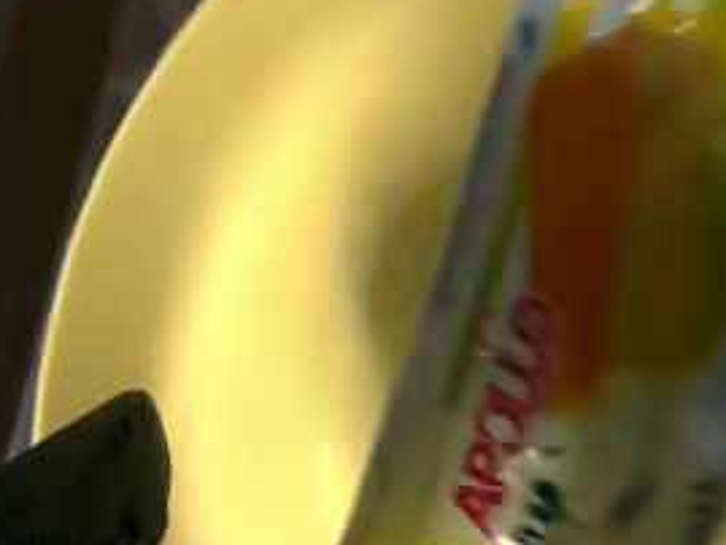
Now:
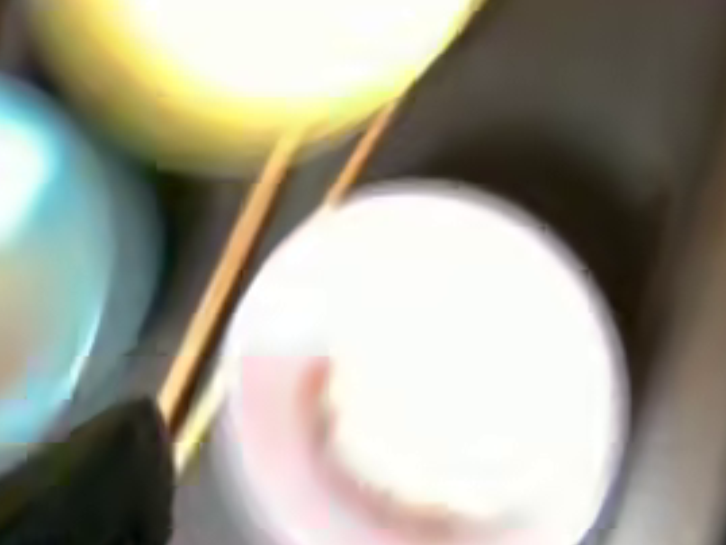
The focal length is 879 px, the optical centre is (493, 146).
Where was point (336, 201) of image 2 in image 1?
out of view
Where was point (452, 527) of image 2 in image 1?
out of view
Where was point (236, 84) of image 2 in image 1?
out of view
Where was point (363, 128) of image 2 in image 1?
out of view
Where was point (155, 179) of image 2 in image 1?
out of view
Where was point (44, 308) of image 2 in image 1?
out of view
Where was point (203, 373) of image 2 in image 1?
out of view
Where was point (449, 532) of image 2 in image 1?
out of view
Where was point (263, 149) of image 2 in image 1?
out of view
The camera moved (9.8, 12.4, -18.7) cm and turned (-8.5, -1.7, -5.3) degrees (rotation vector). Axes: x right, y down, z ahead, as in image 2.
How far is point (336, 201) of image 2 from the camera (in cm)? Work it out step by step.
In image 1: out of view, so can't triangulate
Depth ≈ 30.7 cm
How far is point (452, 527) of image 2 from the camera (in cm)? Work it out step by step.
In image 1: out of view, so can't triangulate
Depth ≈ 29.1 cm
